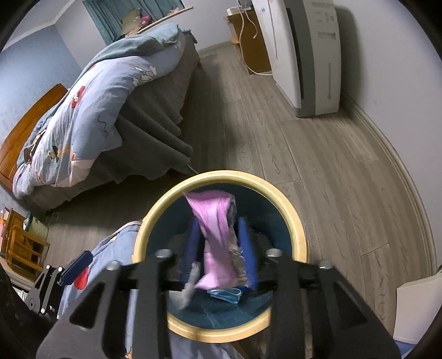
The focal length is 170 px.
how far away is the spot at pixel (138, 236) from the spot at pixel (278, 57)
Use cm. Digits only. 82
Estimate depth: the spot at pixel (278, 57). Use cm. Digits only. 57
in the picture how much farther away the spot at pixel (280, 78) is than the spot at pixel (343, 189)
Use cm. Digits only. 27
